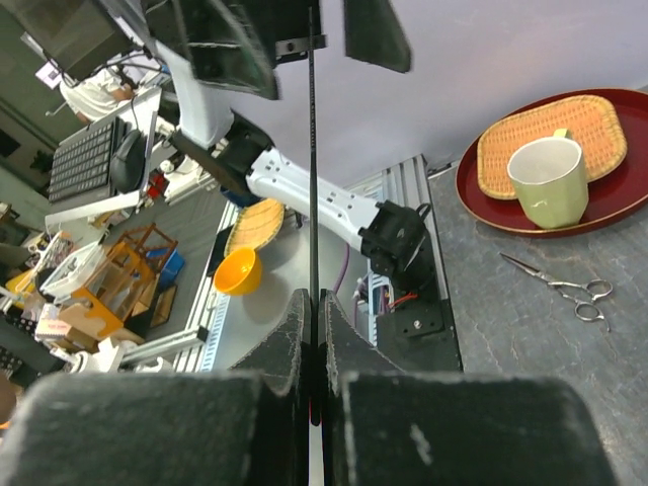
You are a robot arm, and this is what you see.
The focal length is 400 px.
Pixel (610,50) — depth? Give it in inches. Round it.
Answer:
25 in
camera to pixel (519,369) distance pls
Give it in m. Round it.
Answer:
0.46 m
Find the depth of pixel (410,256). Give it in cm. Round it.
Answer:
53 cm
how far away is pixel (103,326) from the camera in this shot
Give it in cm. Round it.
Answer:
221 cm
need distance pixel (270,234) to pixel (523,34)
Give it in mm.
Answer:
595 mm
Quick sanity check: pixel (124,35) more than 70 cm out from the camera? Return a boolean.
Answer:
false
